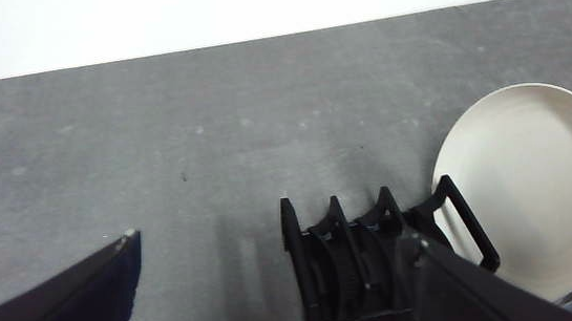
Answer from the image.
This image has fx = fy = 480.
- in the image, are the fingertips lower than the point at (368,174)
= yes
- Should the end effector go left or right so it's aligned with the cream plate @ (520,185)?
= right
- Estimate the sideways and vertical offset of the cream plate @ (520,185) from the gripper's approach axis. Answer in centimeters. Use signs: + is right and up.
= (24.3, -12.5)
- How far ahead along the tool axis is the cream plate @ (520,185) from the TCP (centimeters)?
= 31.0
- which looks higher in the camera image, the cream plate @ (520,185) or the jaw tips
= the cream plate @ (520,185)
